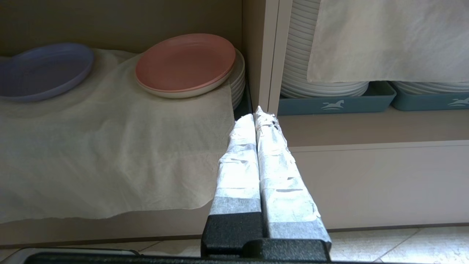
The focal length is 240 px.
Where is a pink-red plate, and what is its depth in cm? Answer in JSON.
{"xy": [186, 63], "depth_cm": 46.0}
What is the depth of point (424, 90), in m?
0.451
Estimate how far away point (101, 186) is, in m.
0.430
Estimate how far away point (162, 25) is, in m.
0.571
